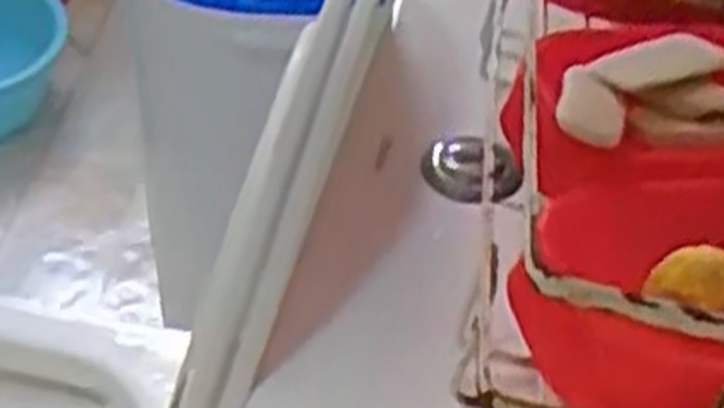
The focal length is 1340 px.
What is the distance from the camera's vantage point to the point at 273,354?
59.2 centimetres

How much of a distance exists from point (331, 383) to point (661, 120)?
177 millimetres

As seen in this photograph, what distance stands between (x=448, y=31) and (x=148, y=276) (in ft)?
3.08

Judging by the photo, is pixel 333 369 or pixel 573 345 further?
pixel 333 369

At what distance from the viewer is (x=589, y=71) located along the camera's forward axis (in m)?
0.53

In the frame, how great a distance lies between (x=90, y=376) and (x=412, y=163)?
44.7 cm

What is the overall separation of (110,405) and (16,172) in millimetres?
566

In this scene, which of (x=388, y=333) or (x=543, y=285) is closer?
(x=543, y=285)

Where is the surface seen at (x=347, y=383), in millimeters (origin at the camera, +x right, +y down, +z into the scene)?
(-6, 77, 575)

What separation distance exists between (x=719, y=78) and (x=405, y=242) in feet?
0.50

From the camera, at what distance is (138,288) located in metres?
1.61

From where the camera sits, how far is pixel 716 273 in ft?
1.54

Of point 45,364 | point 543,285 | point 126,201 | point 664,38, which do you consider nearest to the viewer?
point 543,285

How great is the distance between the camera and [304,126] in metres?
0.57

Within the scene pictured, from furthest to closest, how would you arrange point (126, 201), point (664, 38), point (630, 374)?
point (126, 201)
point (664, 38)
point (630, 374)

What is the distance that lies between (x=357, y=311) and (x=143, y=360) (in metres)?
0.44

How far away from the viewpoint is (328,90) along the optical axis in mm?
567

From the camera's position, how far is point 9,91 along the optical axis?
59.66 inches

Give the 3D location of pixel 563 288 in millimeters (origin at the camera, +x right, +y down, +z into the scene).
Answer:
(61, 26, 412)

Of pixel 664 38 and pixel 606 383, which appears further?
pixel 664 38

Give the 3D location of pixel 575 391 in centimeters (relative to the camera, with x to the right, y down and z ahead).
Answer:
(7.3, 6.5, 46.6)

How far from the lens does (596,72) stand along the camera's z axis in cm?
53.1

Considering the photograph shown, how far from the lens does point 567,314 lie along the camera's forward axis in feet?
1.37
